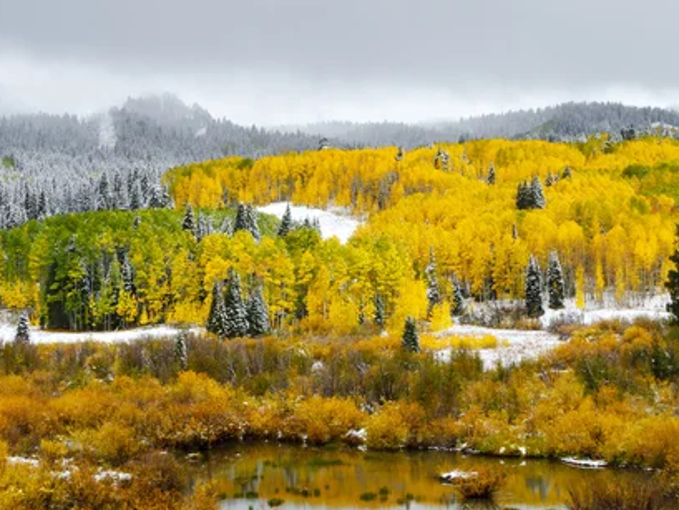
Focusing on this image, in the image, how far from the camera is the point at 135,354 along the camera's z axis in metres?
52.7

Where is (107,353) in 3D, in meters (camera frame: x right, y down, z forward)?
(-18.84, 7.96, 53.63)

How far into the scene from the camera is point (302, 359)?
51819mm

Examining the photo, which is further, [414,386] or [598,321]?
[598,321]

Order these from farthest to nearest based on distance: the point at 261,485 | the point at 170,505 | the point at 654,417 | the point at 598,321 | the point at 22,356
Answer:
1. the point at 598,321
2. the point at 22,356
3. the point at 654,417
4. the point at 261,485
5. the point at 170,505

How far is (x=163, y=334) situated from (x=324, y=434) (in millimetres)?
31264

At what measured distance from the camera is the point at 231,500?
2904cm

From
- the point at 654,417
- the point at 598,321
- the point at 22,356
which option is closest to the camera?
the point at 654,417

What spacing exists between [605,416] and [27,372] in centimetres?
3908

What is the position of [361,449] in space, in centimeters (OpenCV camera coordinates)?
(118, 1110, 3912)

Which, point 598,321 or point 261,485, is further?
point 598,321

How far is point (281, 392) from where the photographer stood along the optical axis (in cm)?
4612

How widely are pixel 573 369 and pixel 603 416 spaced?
9.30 m

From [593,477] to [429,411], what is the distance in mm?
11444

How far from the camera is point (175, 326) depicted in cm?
7897

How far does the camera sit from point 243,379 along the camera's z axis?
4838cm

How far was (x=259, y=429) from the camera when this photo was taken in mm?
41633

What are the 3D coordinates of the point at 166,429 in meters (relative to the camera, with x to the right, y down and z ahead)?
(-9.98, 10.06, 38.62)

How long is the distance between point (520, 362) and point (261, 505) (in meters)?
27.9

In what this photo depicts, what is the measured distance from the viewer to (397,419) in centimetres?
3996

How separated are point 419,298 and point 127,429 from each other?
46323 millimetres

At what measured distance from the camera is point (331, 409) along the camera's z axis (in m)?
42.0

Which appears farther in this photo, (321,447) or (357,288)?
(357,288)
